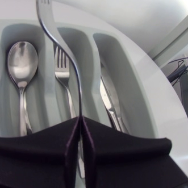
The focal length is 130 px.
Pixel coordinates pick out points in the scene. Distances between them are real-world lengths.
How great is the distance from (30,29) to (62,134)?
0.480 feet

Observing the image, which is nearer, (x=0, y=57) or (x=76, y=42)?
(x=0, y=57)

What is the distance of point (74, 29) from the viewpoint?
170 mm

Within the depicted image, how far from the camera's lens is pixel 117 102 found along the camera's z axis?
0.21 m

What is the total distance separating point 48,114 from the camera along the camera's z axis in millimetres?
137

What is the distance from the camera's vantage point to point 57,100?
0.527 ft

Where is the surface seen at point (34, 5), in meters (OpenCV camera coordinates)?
(-0.143, -0.220, 0.240)

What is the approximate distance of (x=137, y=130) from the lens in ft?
0.60

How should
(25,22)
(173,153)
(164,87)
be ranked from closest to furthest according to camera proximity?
(25,22) → (173,153) → (164,87)

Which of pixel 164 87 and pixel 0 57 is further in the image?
pixel 164 87

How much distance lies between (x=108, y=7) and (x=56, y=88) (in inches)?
15.81

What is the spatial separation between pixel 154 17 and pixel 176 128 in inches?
19.87

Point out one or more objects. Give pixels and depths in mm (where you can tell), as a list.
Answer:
- spoon [22, 60]: 146 mm
- fork [62, 41]
- knife [110, 105]: 199 mm

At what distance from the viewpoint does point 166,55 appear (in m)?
0.37

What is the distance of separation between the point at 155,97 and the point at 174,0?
0.51 metres

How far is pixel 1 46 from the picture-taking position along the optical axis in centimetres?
11.4

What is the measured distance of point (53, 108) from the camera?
143 mm

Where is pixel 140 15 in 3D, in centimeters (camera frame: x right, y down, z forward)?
(21.5, -34.0, 46.9)
